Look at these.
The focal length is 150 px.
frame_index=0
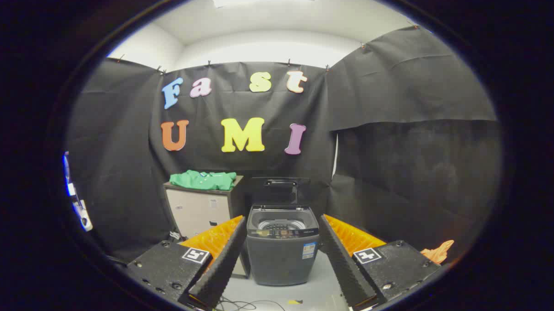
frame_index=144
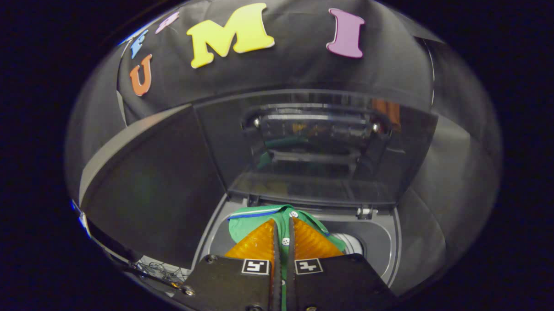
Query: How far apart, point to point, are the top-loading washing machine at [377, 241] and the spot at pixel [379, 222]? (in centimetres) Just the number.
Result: 4.7
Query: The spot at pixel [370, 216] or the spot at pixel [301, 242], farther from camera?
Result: spot at pixel [370, 216]
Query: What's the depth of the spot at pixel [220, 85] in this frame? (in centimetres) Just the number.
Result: 49.5
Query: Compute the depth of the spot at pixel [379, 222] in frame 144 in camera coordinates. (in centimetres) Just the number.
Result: 17.5
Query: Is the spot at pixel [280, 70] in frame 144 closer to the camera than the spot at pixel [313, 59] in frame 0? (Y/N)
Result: Y.
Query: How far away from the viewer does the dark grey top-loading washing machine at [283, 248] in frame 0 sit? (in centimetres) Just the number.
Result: 55.3
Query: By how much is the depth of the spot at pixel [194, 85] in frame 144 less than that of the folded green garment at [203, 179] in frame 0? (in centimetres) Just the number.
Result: 12.2
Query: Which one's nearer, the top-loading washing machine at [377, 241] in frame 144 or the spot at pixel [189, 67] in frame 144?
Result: top-loading washing machine at [377, 241] in frame 144
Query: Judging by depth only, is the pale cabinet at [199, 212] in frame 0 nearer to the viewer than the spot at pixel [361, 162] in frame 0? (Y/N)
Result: Y.
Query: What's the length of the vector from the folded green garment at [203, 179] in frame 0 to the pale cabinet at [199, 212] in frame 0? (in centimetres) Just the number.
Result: 19.0
